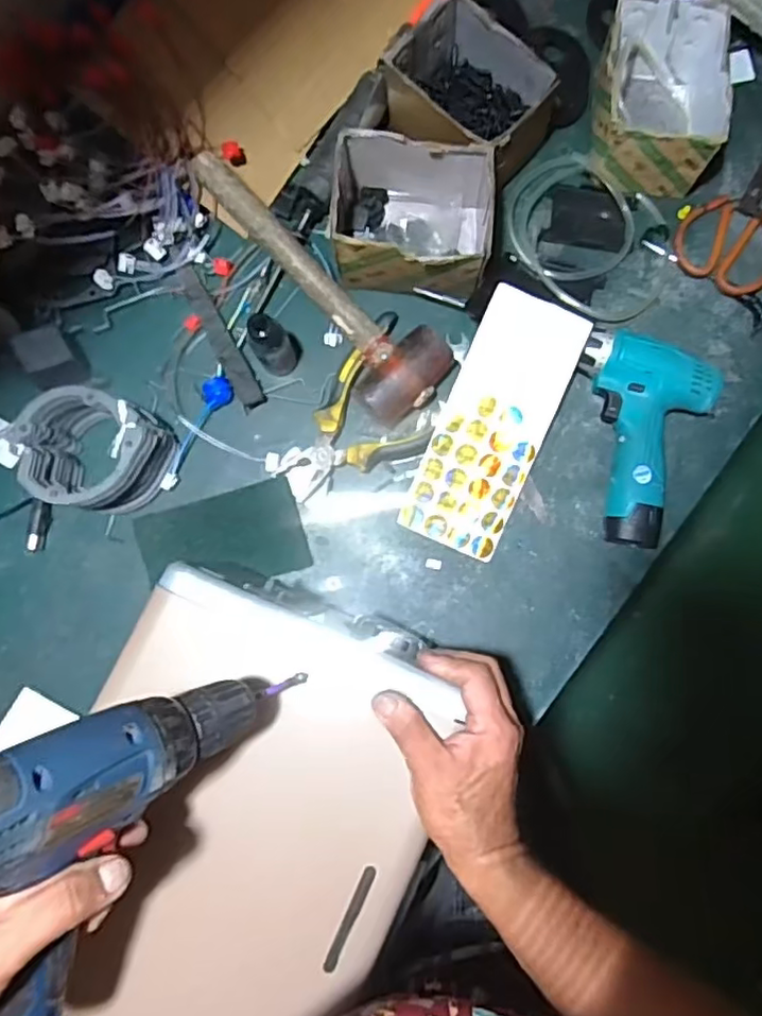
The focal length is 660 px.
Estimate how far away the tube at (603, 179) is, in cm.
66.1
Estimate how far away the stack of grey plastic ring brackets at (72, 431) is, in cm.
58.7
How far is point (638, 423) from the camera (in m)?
0.61
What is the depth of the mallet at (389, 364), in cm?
60.3
